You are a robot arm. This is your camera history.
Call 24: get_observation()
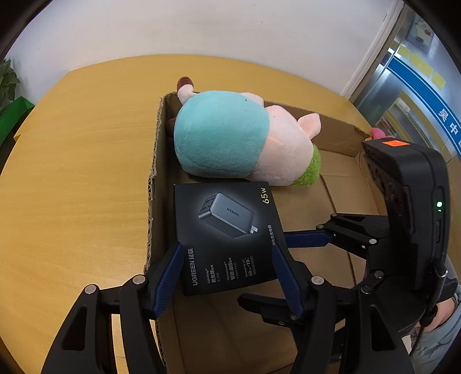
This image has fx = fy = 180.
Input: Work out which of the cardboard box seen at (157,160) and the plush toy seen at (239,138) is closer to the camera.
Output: The cardboard box.
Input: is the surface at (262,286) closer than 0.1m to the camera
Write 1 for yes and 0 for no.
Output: 0
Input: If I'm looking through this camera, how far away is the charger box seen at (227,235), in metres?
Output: 0.149m.
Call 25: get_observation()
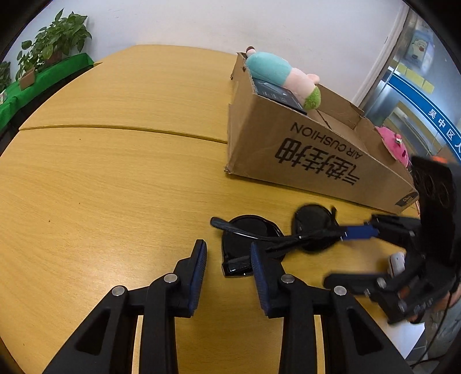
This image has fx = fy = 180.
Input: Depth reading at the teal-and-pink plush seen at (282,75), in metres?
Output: 0.289m.
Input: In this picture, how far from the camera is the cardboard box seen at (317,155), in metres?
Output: 0.158m.
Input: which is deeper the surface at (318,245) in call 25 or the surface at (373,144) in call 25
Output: The surface at (373,144) in call 25.
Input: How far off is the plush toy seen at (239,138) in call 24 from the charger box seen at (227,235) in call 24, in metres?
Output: 0.092m.
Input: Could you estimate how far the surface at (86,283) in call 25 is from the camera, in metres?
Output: 0.094m.
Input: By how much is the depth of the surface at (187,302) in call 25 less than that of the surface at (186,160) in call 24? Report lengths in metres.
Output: 0.114m.
